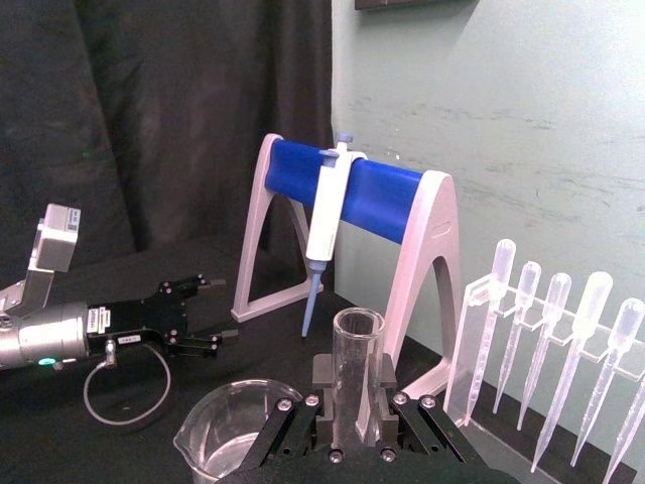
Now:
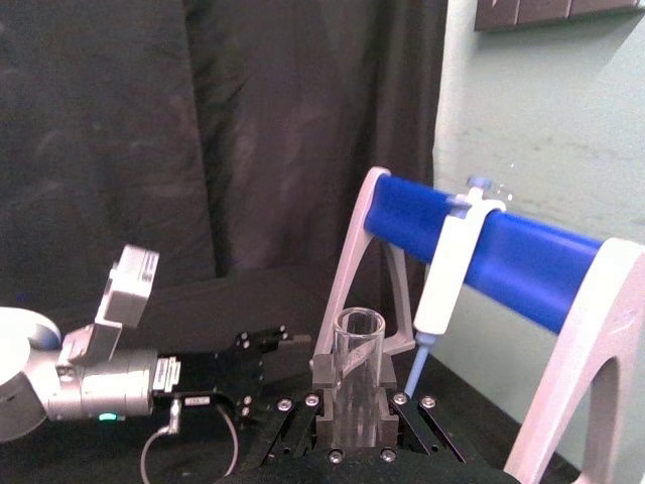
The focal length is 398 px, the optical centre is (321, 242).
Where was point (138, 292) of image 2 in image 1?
[67, 239]
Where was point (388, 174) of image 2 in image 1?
[281, 139]
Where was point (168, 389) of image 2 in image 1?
[102, 331]
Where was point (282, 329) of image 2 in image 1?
[200, 276]
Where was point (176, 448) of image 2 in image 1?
[116, 392]
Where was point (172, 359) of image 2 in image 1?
[102, 308]
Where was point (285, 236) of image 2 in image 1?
[200, 207]
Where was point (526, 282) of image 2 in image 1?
[381, 211]
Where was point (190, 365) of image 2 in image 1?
[120, 311]
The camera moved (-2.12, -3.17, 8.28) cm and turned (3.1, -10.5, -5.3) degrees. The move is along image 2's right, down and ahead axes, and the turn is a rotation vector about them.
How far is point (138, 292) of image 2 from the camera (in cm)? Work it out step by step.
Same point in image 1: (67, 239)
Lens distortion: small
Without the rotation = (67, 239) rotated by (-3.1, 10.5, 5.3) degrees = (160, 242)
Parallax in y = 242 - 292 = -50 px
Pixels from centre = 242 - 242 = 0 px
Depth = (focal length * move down - pixels from centre * move ahead) / parallax = (398 * (-3.17) - 0 * 8.28) / (-50) = (-1261.66 - 0) / (-50) = -1261.66 / (-50) = 25.2 cm
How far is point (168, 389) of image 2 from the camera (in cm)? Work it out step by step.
Same point in image 1: (102, 331)
Lens distortion: small
Without the rotation = (102, 331) rotated by (-3.1, 10.5, 5.3) degrees = (180, 330)
Parallax in y = 330 - 389 = -59 px
Pixels from centre = 330 - 242 = 88 px
Depth = (focal length * move down - pixels from centre * move ahead) / parallax = (398 * (-3.17) - 88 * 8.28) / (-59) = (-1261.66 - 728.64) / (-59) = -1990.3 / (-59) = 33.7 cm
